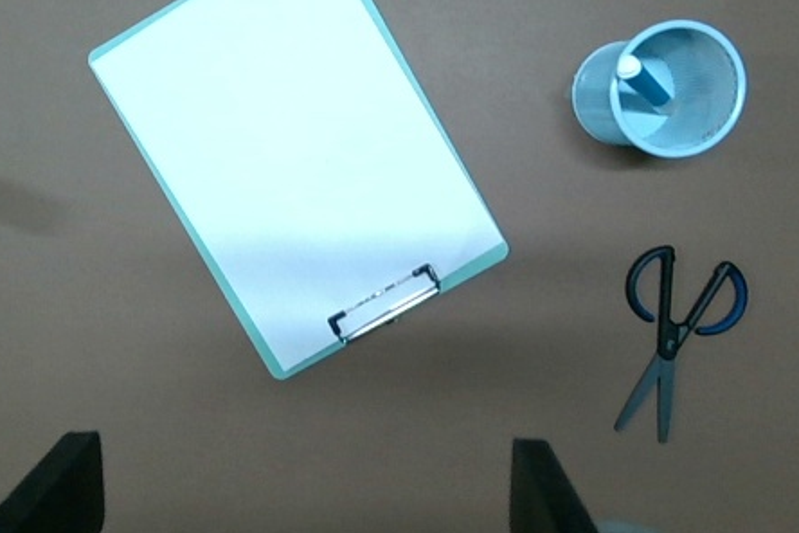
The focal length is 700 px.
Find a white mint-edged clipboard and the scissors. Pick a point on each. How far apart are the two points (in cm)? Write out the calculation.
White mint-edged clipboard: at (276, 112), depth ≈ 55.8 cm
Scissors: at (672, 332), depth ≈ 56.2 cm
Gap in the image plane ≈ 36.6 cm
Depth gap = 56.2 − 55.8 = 0.4 cm
Distance = √(gap in the image plane² + depth gap²) = √(36.6² + 0.4²) = 36.6 cm
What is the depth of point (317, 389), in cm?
58.0
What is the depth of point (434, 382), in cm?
57.7
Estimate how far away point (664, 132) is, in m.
0.530
